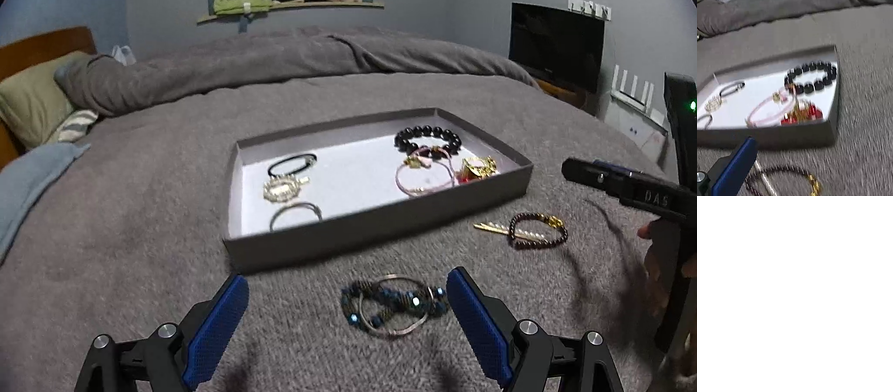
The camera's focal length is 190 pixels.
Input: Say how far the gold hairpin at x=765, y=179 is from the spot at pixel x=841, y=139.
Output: 3.4 inches
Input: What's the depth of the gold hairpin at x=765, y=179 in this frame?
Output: 6.6 inches
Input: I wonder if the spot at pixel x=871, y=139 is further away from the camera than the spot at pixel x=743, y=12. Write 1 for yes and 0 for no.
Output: 0
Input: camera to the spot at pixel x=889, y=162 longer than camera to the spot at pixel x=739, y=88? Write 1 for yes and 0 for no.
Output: 0
